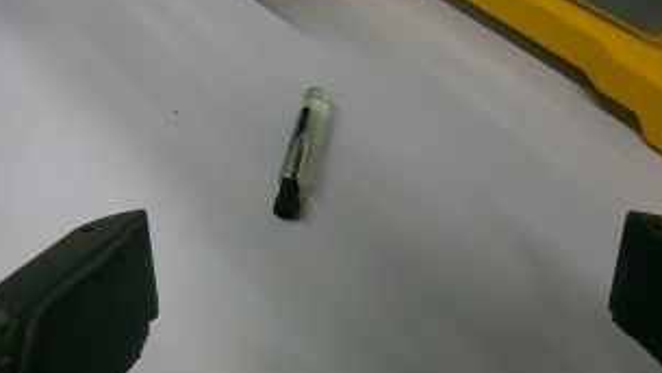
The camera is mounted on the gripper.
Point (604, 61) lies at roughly 0.16 m from the camera.
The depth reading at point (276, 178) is 0.16 m.
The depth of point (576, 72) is 0.18 m.
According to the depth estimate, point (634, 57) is 0.15 m from the camera.
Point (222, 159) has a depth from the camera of 0.17 m.
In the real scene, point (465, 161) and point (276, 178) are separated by 0.07 m, point to point.
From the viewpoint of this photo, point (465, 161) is 0.16 m away.
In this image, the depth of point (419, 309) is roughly 0.14 m.
